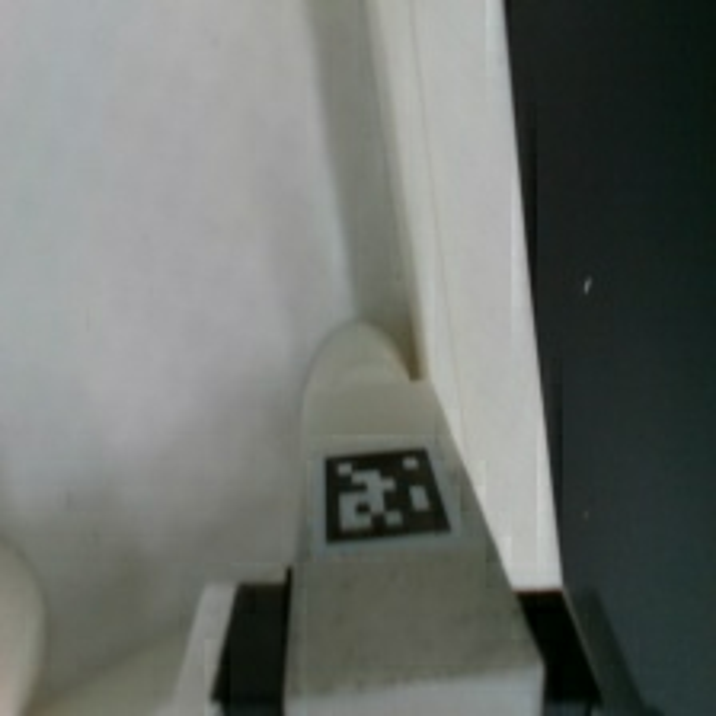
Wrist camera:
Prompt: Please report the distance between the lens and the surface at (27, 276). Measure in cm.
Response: Approx. 14 centimetres.

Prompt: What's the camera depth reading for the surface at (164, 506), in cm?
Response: Approx. 15 centimetres.

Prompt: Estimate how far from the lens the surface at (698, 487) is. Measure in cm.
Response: Approx. 17 centimetres.

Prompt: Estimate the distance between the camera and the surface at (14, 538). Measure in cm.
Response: Approx. 15 centimetres.

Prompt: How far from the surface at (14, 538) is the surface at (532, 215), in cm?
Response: Approx. 16 centimetres.

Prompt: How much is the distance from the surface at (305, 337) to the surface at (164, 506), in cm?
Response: Approx. 5 centimetres.

